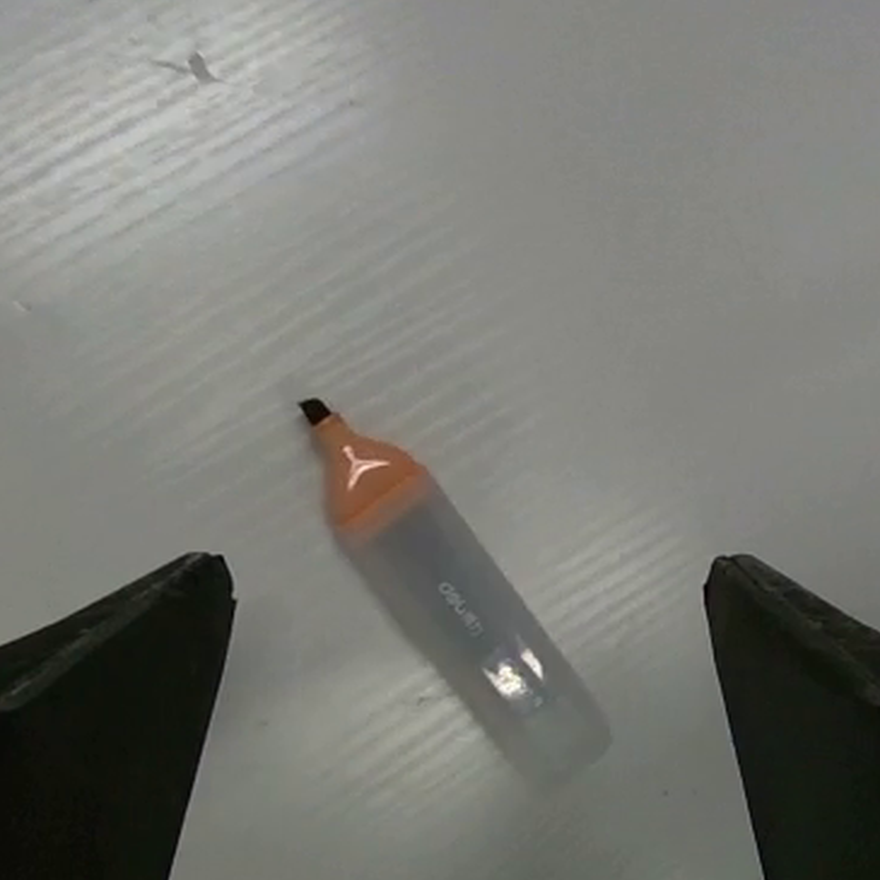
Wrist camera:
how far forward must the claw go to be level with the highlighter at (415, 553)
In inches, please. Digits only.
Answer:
1.2
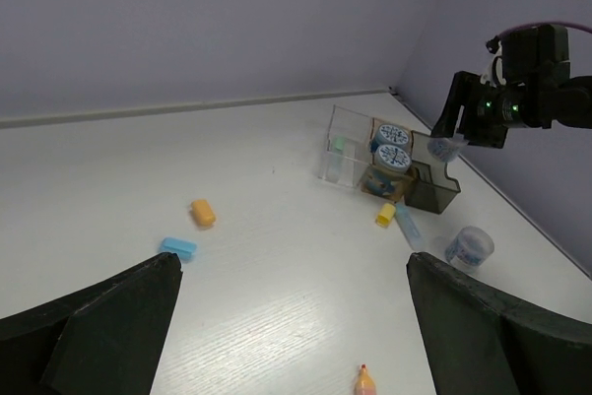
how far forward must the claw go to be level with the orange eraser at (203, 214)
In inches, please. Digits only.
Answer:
10.3
